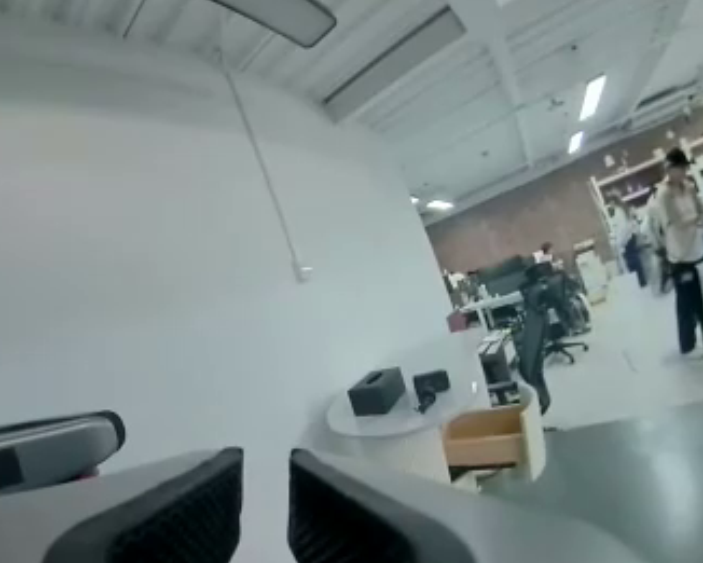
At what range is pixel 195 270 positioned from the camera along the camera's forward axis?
39.03 inches

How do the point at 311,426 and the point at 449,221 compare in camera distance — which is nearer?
the point at 311,426

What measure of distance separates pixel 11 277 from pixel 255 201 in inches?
38.89

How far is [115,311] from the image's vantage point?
0.725 meters

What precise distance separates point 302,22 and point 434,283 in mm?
2246

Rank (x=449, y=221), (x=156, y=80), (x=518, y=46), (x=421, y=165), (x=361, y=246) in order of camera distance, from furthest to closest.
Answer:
(x=449, y=221), (x=421, y=165), (x=518, y=46), (x=361, y=246), (x=156, y=80)

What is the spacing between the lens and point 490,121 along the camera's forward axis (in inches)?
150.65

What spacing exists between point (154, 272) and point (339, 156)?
1.675 metres

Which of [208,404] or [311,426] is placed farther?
[311,426]

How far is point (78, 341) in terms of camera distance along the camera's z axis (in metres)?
0.620

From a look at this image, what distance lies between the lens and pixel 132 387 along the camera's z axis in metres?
0.702

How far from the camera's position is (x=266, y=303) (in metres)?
1.212

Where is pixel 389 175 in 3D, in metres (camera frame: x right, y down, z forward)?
(0.355, -0.938, 2.902)

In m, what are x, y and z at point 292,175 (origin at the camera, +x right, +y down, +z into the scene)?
(-0.296, -0.561, 1.654)

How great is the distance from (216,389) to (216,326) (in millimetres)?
208

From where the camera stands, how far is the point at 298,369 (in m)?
1.240

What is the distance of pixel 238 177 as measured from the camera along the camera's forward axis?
131.2cm

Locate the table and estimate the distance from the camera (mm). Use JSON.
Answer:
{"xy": [397, 417], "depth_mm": 978}
